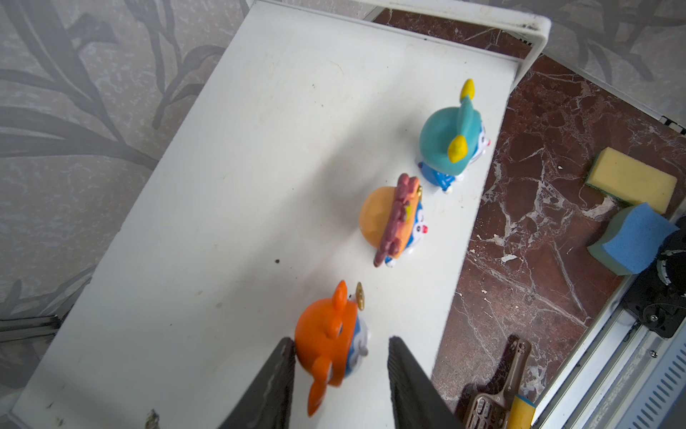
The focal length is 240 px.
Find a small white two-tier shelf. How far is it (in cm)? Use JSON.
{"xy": [222, 186], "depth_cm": 15.1}
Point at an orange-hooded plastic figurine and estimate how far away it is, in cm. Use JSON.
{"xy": [322, 331], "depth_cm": 8.3}
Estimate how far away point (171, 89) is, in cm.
41.7
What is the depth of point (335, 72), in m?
0.164
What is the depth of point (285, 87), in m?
0.166
